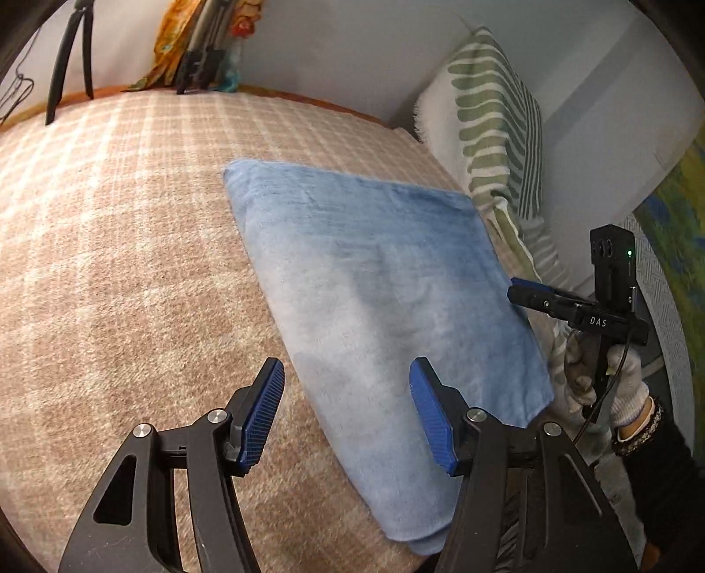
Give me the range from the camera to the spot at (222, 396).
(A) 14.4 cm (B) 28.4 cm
(A) 14.4 cm
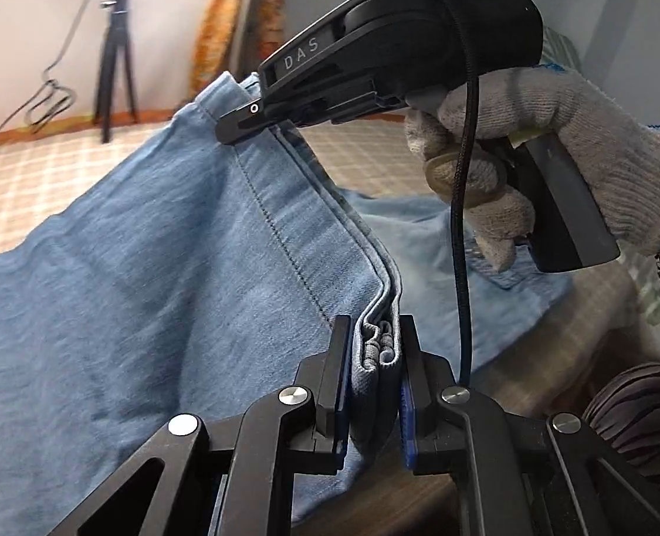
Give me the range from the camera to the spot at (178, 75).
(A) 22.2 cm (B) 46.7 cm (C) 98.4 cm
(B) 46.7 cm
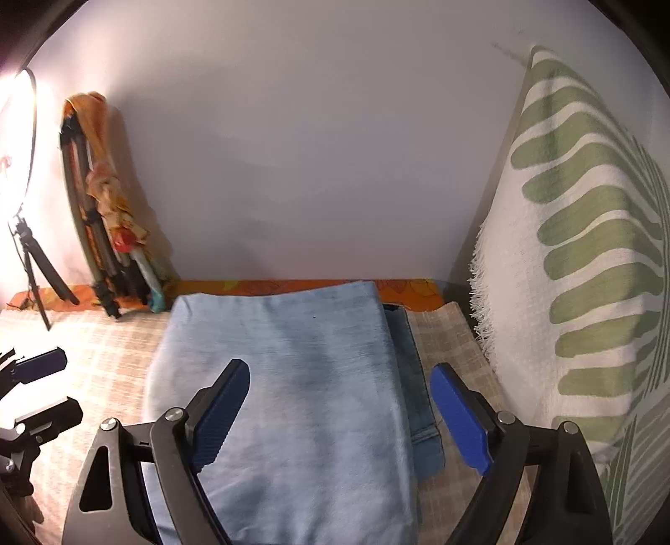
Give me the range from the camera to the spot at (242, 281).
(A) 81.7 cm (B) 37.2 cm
(B) 37.2 cm
